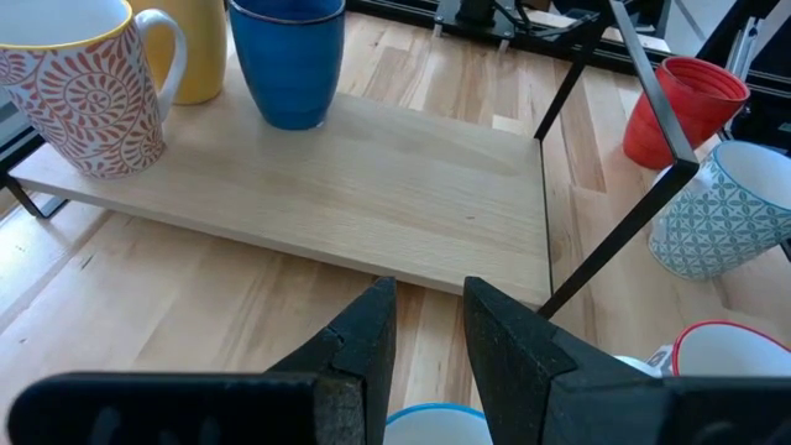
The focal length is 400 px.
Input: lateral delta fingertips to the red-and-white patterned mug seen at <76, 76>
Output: 196 millimetres left.
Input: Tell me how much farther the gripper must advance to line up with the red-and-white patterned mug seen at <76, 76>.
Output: 146 millimetres.
